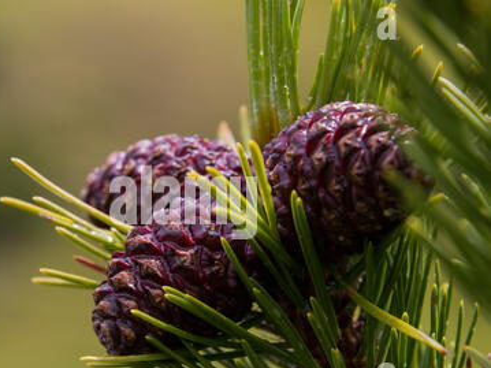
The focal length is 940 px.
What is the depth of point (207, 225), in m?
0.296
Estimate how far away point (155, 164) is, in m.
0.352
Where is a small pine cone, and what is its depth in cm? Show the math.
Location: (341, 175)
Opposite edges: (298, 255), (368, 104)
Size in pixels = sqrt((368 - 298)**2 + (255 - 104)**2) = 166 px
Real size ~ 4.9 cm
Distance from the camera = focal length * real size / size in pixels = 940 * 4.9 / 166 = 27.7 cm
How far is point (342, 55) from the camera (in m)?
0.303
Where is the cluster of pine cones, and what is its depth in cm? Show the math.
Location: (196, 252)
Opposite edges: (95, 293), (409, 134)
Size in pixels = sqrt((409 - 95)**2 + (293 - 134)**2) = 352 px
Real size ~ 10.9 cm
Distance from the camera = focal length * real size / size in pixels = 940 * 10.9 / 352 = 29.1 cm
